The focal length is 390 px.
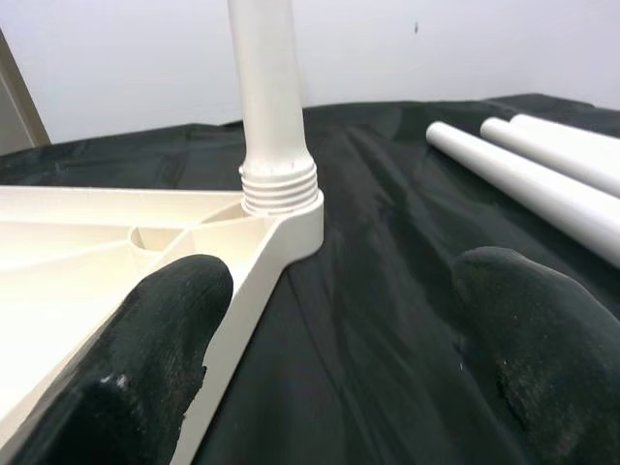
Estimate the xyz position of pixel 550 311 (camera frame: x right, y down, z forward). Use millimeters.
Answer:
(43, 15, 69)

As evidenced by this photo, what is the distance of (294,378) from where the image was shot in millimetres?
171

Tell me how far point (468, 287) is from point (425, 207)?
21.2 centimetres

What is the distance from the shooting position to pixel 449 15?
50.1 centimetres

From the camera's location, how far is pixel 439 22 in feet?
1.655

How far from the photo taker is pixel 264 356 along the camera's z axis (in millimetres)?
184

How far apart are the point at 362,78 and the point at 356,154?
160 millimetres

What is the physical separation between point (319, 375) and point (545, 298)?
0.120m

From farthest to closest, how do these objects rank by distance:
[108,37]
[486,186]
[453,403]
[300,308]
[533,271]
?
[108,37], [486,186], [300,308], [453,403], [533,271]

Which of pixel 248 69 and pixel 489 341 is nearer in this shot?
pixel 489 341

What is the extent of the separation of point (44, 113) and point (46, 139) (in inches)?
1.28

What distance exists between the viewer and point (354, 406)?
15.6 centimetres

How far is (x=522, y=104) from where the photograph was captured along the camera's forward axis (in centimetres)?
54.4

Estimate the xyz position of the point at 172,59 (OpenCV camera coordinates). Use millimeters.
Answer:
(-167, -206, 478)

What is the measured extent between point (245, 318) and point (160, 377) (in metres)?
0.120

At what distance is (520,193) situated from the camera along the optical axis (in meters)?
0.278

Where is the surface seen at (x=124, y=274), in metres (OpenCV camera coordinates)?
(-0.112, 0.029, 0.238)

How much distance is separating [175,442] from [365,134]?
44.2 centimetres

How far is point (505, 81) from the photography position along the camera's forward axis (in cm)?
54.3

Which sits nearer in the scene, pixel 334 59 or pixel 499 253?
pixel 499 253

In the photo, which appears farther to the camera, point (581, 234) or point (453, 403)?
point (581, 234)

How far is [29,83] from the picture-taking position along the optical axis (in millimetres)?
478

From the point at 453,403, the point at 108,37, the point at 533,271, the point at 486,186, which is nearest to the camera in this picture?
the point at 533,271
